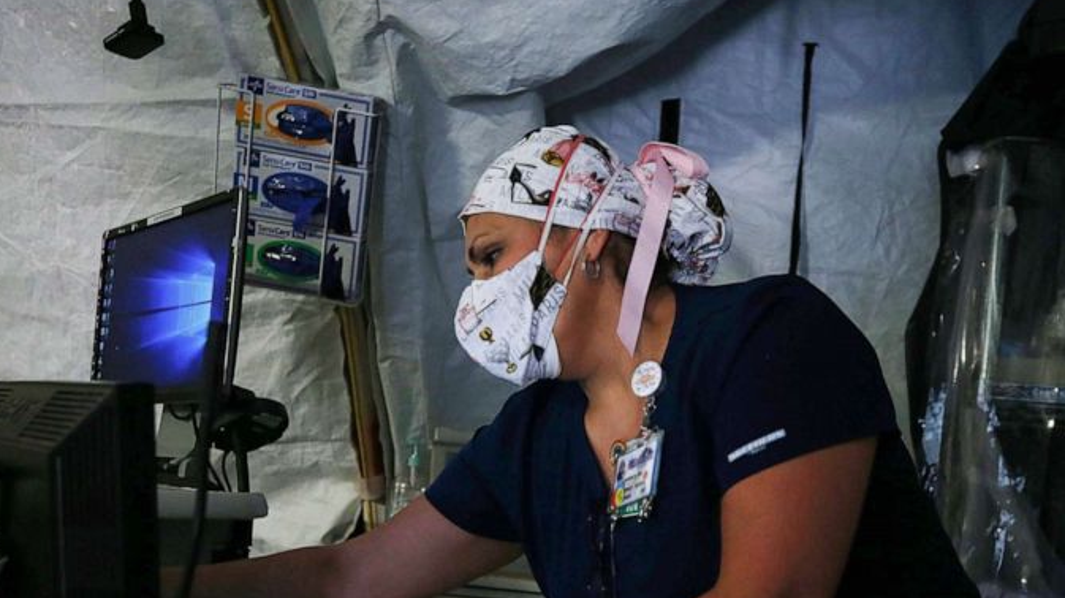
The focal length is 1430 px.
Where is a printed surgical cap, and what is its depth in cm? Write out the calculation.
Position in the image: (586, 189)
Endpoints: (491, 163), (728, 239)
Apparent span = sqrt((728 - 491)**2 + (239 - 163)**2) = 249 px
Real span ~ 29.5 cm
Distance from the camera = focal length * real span / apparent span = 1430 * 29.5 / 249 = 169.4 cm
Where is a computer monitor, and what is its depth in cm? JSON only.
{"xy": [54, 556], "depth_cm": 117.6}
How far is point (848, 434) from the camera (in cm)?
142.8
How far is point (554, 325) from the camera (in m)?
1.698
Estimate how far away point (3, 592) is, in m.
1.268
